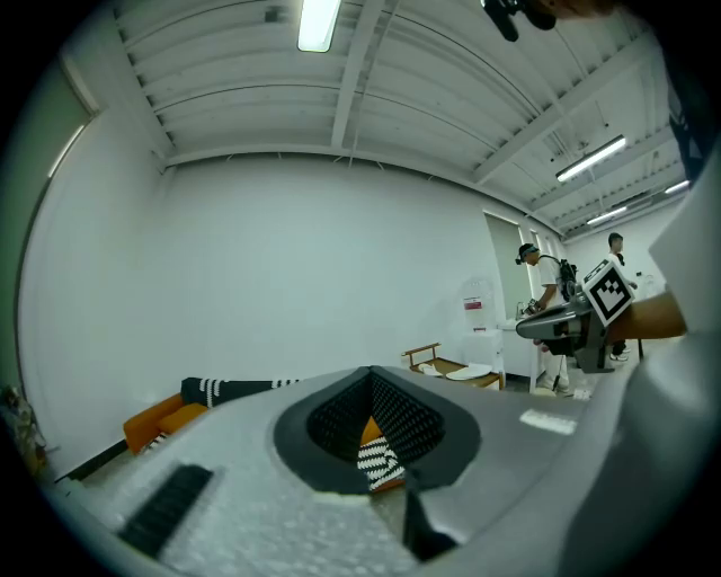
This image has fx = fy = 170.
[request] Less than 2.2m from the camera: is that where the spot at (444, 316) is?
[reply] yes
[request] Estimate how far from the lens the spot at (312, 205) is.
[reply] 1.38m
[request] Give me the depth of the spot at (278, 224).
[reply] 1.28m
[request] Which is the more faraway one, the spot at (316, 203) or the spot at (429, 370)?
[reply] the spot at (316, 203)
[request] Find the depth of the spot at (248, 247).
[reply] 1.18m
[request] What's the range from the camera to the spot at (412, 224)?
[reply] 1.63m
